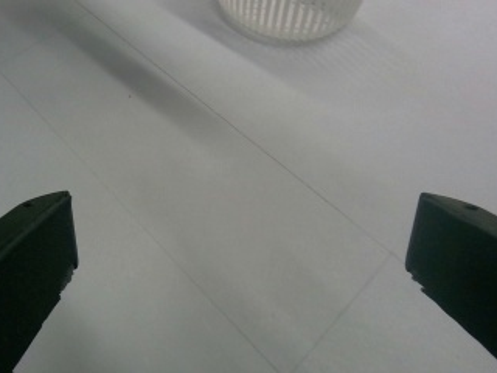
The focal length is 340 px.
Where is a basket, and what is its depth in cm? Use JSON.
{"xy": [288, 16], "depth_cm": 24.7}
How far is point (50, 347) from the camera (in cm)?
17.8
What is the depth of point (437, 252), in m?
0.08
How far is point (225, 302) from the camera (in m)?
0.19
